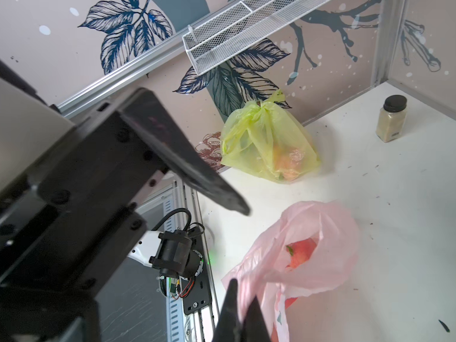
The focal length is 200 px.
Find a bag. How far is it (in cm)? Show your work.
Pixel: (268, 146)
Opposite edges: (244, 106), (281, 181)
Size in pixels = √((281 − 244)² + (181 − 106)²) = 84 px
Real size ≈ 21.4 cm
Distance = focal length × real size ÷ size in pixels = 200 × 21.4 ÷ 84 = 51.0 cm
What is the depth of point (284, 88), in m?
0.628
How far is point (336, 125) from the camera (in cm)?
61.5
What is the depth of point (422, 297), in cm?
34.8
